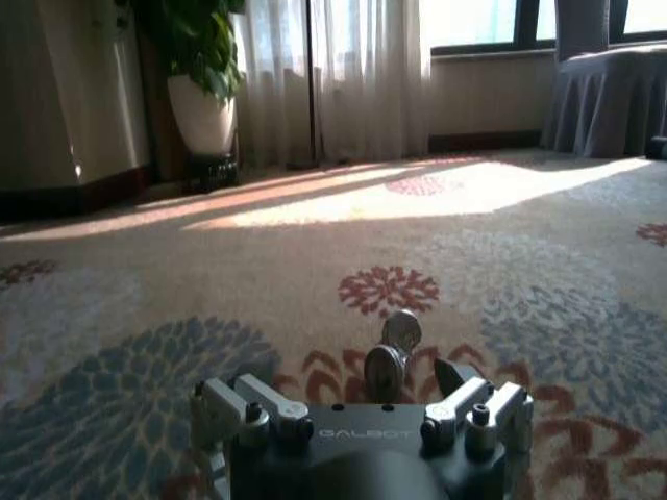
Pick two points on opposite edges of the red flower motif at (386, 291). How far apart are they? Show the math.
True size ≈ 20.3 cm
Edges: (339, 294), (438, 289)
Apparent size = √((438 - 339)² + (294 - 289)²) = 99 px
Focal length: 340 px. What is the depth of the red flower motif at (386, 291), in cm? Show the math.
Distance = focal length · true size / apparent size = 340 · 20.3 / 99 = 69.7 cm
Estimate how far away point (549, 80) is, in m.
2.25
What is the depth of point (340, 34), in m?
2.15
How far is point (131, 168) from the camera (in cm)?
179.6
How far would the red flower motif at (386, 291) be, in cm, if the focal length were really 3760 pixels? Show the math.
Distance = focal length · true size / apparent size = 3760 · 20.3 / 99 = 771.0 cm
